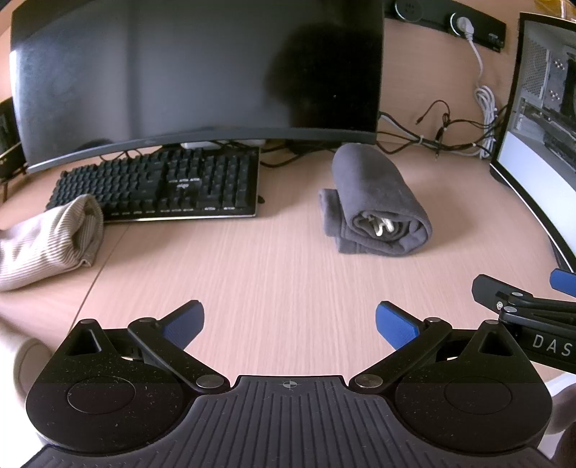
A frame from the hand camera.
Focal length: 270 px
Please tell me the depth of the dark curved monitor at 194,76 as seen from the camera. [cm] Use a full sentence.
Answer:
The distance between the camera and the dark curved monitor at 194,76 comes out to 31.5cm.
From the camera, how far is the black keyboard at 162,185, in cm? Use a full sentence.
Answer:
The range from the camera to the black keyboard at 162,185 is 38.5cm.
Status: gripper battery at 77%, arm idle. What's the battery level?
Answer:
The gripper battery is at 77%.
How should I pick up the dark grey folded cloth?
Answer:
Pinch it gently by its thick folded part and lift slowly so it doesn't unroll.
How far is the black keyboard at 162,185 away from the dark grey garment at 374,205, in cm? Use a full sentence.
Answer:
The estimated distance from the dark grey garment at 374,205 to the black keyboard at 162,185 is 31.3cm.
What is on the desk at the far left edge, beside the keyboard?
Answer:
It is a folded, light-coloured striped cloth.
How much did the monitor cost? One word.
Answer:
Unknown
